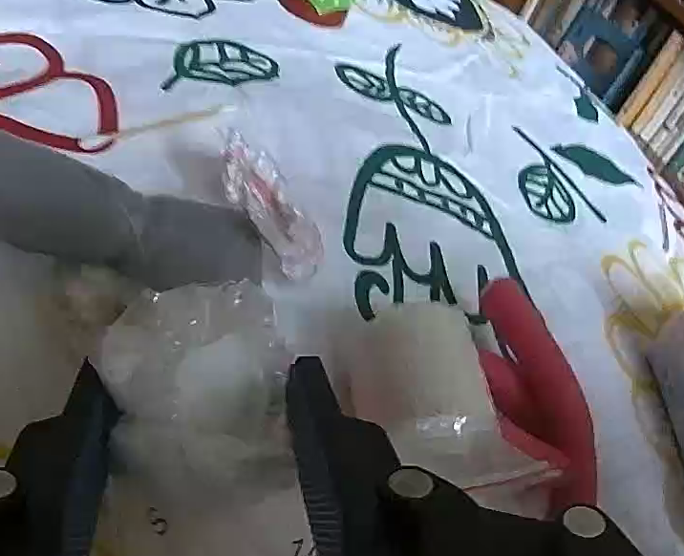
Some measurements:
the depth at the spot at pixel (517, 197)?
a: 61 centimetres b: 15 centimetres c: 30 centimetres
c
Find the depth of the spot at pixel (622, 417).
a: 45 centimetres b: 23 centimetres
b
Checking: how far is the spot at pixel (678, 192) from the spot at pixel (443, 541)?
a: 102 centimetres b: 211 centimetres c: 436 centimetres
a
